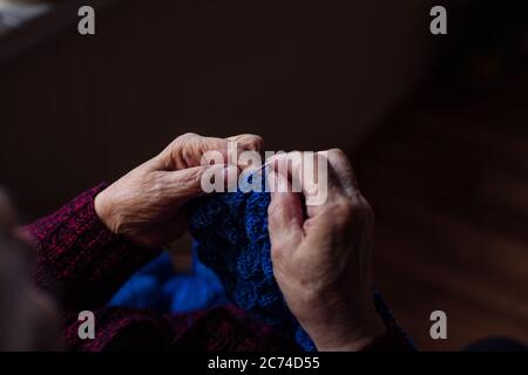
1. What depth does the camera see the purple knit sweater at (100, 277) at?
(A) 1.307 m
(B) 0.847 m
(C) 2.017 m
B
